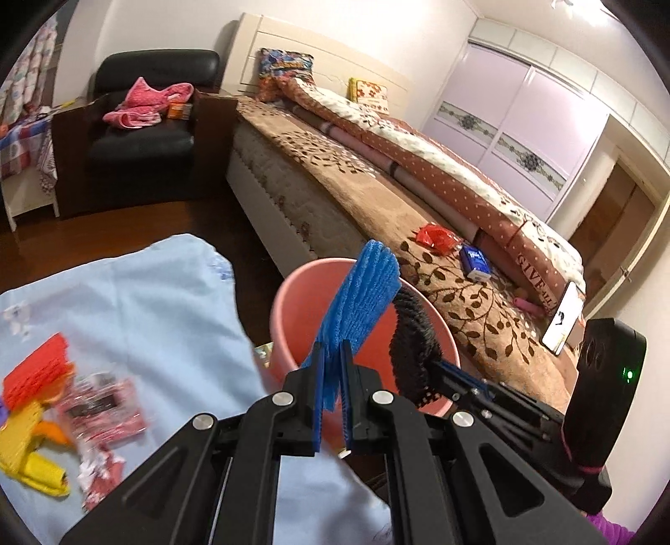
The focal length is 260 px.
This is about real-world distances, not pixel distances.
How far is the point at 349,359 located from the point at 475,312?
397 mm

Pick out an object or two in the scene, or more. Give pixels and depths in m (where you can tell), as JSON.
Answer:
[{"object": "desk", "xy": [138, 302], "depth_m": 0.215}, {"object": "blue foam net", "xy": [360, 294]}, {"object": "pink bucket", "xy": [289, 310]}]

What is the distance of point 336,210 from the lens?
0.605m

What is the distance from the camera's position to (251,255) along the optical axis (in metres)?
1.029

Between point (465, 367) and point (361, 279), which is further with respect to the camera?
point (465, 367)

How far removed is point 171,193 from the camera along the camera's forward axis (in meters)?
1.028

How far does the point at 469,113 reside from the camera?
6.846 feet

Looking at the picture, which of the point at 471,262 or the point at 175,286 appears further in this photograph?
the point at 471,262

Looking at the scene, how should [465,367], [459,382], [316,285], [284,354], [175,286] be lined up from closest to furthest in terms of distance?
[459,382] < [284,354] < [175,286] < [316,285] < [465,367]

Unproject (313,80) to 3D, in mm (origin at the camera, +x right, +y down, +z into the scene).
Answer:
(-142, -1504, 1463)

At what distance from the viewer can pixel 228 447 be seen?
2.36 inches

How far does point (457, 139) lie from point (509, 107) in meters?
0.760

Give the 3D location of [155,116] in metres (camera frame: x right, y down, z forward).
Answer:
(-0.881, -0.832, 0.841)

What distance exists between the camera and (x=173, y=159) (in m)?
0.903

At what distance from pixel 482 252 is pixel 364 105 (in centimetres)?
174.3

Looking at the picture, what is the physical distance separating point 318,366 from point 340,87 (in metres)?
2.201

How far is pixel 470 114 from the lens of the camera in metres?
2.077

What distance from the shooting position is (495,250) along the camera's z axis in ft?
1.784
